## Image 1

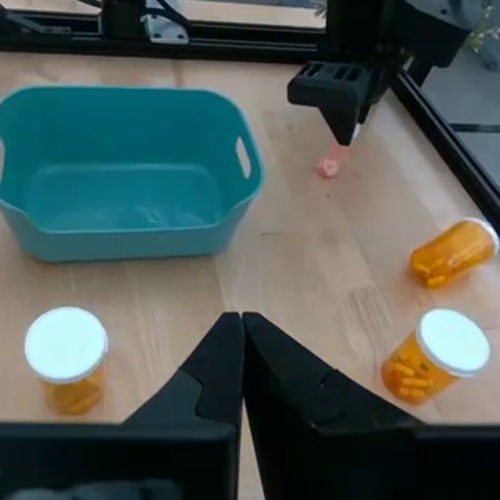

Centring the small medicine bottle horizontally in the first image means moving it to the right.
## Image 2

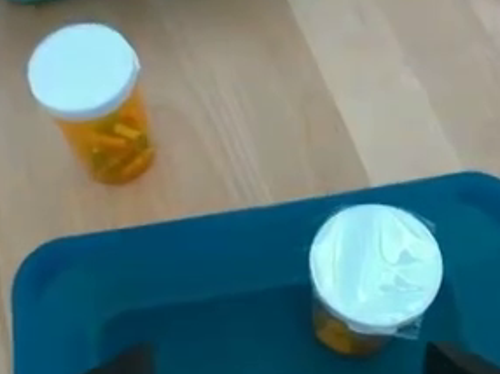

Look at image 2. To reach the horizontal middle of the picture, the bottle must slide right.
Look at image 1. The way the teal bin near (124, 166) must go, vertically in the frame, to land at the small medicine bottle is down.
